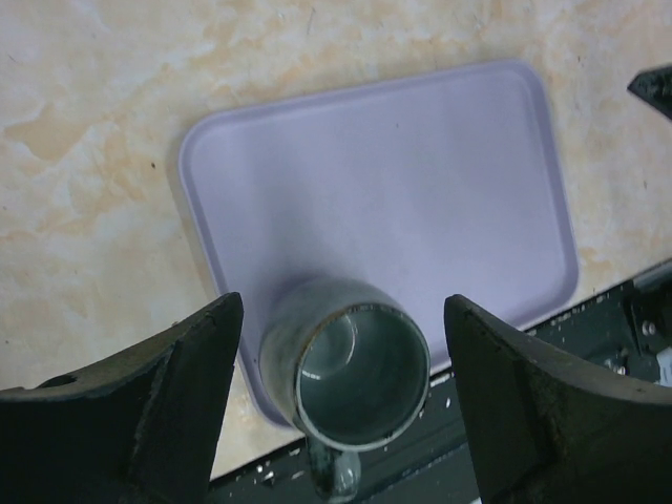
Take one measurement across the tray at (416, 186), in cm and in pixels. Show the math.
Physical size ≈ 22.7 cm
Edges: (347, 89), (438, 370)
Size in the image = √((438 - 347)² + (370 - 89)²) = 295 px
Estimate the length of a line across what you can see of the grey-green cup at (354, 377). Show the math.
Physical size ≈ 8.7 cm
Edges: (283, 414), (424, 342)
Size in the image = √((424 - 283)² + (414 - 342)²) = 158 px
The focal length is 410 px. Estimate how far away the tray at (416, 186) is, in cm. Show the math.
Depth = focal length × physical size / size in the image = 410 × 22.7 / 295 = 31.5 cm
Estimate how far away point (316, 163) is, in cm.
29.2
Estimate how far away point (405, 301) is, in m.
0.32
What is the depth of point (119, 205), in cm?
25.1
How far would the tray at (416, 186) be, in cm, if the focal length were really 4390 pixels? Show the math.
Depth = focal length × physical size / size in the image = 4390 × 22.7 / 295 = 337.8 cm
